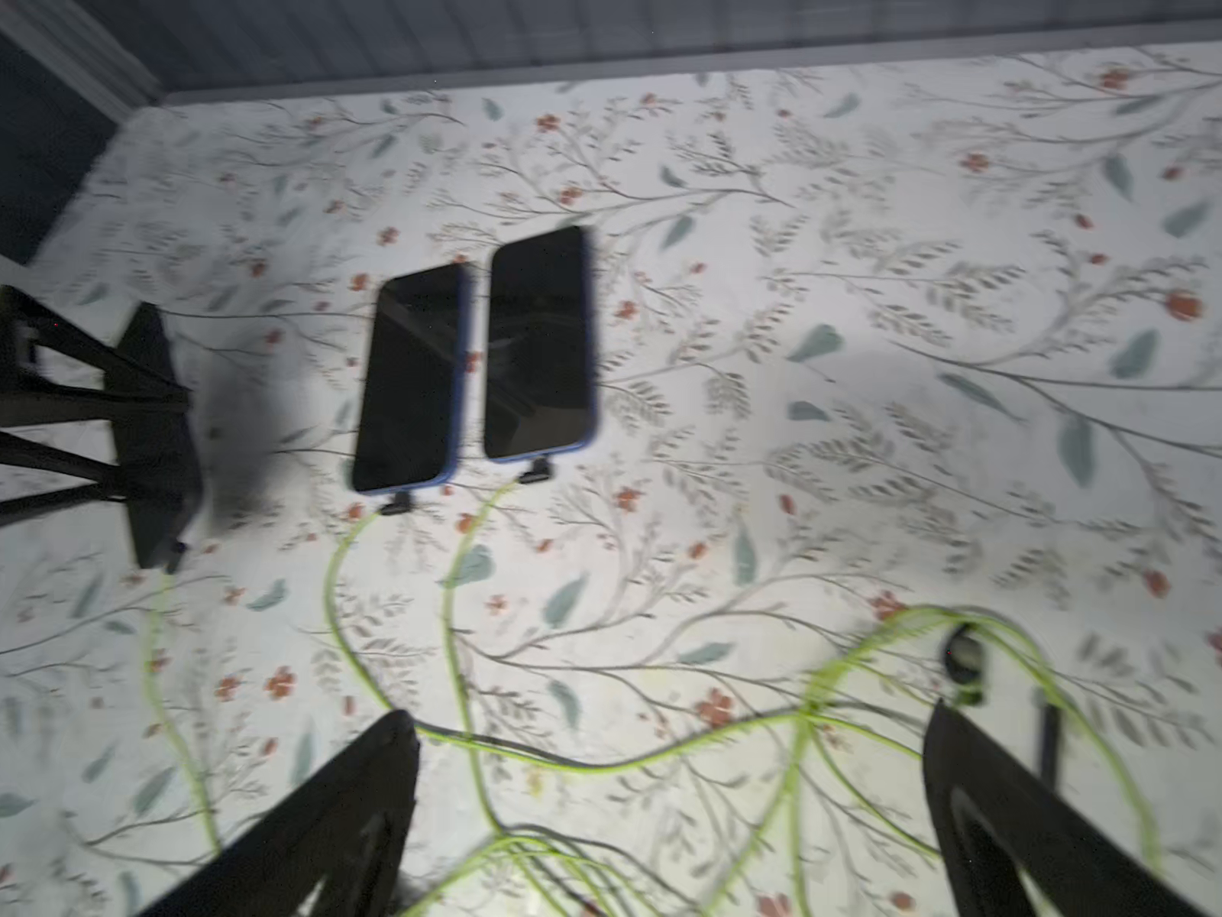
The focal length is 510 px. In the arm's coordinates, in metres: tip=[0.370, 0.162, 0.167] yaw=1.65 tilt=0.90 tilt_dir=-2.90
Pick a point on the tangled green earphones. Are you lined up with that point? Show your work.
Tangled green earphones: at (806, 706)
Where the gripper would land if lowered vertically: (750, 718)
Offset right in the image ≈ 0.025 m
Offset up in the image ≈ 0.004 m
Image right, in the arm's axes = (cos(yaw), sin(yaw)) = (cos(1.65), sin(1.65)) = (-0.079, 0.997)
Image up, in the arm's axes = (-sin(yaw), cos(yaw)) = (-0.997, -0.079)
Move = offset right × image right + offset up × image up = 0.025 × (-0.079, 0.997) + 0.004 × (-0.997, -0.079) = (-0.006, 0.025) m
Goal = tip + move = (0.370, 0.162) + (-0.006, 0.025) = (0.364, 0.187) m
Length of the move = √((-0.006)² + 0.025²) = 0.026 m
Lined up (within 0.02 m)? 0.026 ≥ 0.02, so no
